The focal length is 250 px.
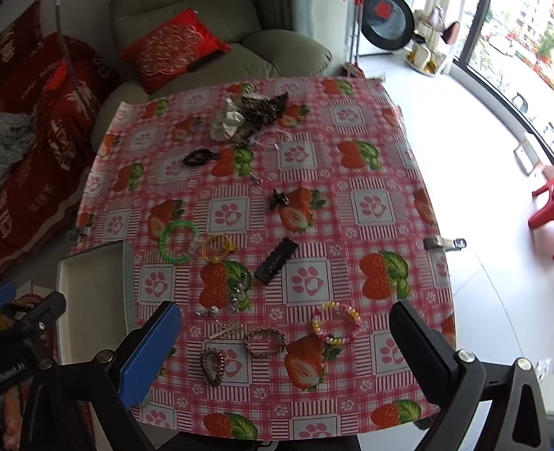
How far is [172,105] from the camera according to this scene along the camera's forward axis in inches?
23.46

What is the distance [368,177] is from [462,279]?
2.909ft

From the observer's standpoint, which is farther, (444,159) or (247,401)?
(444,159)

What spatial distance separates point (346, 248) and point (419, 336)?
0.32m

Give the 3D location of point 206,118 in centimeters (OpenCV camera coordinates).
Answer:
(-17.5, -26.2, 54.9)

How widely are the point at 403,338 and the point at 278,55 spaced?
0.99m

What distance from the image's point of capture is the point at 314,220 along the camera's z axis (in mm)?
410

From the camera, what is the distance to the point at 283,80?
23.45 inches

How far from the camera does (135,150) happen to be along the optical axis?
0.53 m

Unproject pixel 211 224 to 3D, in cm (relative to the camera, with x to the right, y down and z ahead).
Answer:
(-11.5, -0.1, 42.4)

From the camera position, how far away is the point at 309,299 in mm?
356

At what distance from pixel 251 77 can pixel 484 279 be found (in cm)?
136.3

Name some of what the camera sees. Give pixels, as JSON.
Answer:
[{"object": "bead bracelet", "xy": [337, 323]}, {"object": "braided bracelet", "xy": [266, 342]}]

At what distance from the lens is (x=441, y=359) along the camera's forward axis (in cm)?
6.2

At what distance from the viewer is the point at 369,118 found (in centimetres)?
51.0

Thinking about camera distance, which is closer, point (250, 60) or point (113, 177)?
point (113, 177)

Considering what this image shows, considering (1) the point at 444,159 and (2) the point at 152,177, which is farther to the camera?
(1) the point at 444,159

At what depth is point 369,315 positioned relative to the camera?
1.107ft
